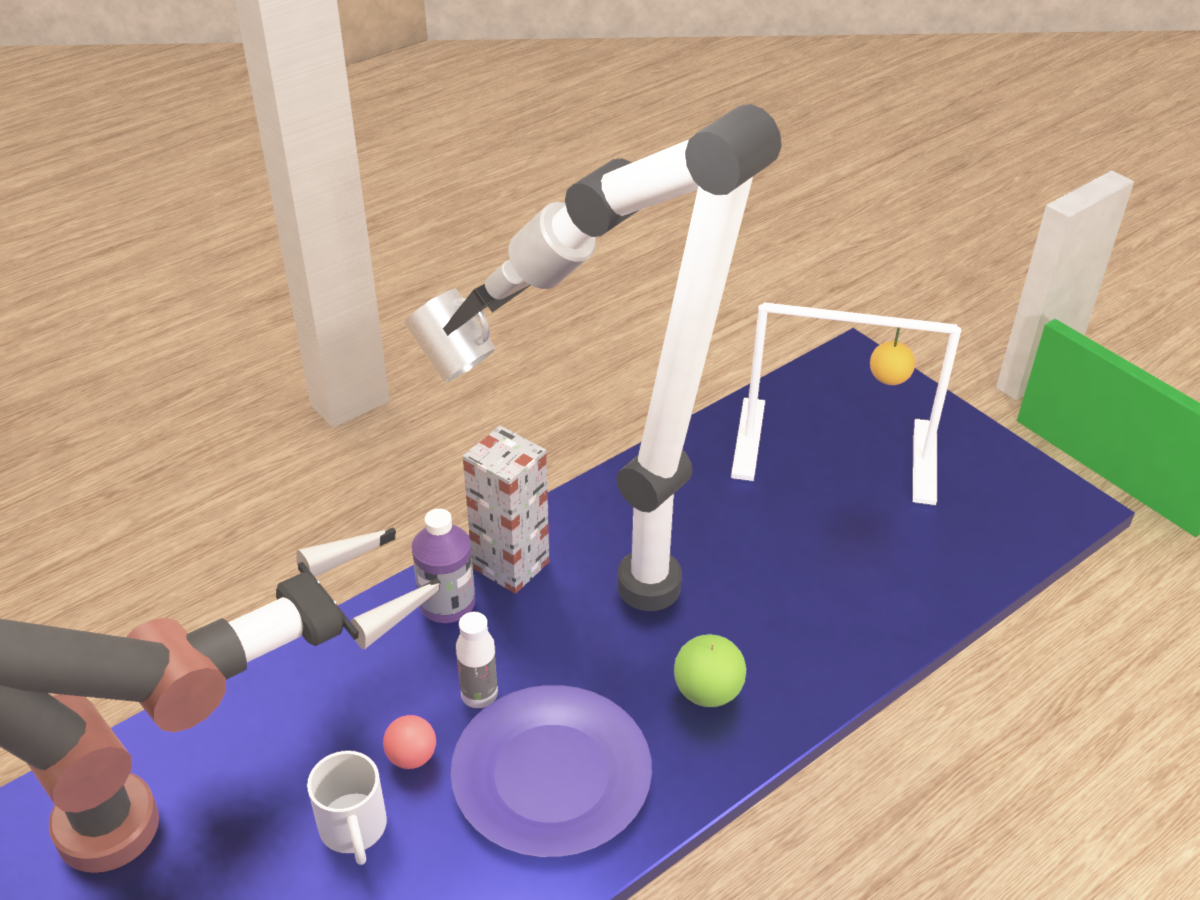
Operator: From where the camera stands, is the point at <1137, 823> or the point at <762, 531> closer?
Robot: point at <762, 531>
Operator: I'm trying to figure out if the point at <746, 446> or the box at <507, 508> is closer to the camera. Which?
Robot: box at <507, 508>
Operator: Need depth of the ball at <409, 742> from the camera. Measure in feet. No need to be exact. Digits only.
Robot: 5
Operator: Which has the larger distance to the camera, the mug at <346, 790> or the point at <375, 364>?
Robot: point at <375, 364>
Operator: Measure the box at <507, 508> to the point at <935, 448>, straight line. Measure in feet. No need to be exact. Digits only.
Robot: 2
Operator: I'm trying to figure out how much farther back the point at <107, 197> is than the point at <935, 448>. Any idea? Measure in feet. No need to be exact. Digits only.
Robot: 6
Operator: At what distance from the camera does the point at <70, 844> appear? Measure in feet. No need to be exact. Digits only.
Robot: 4
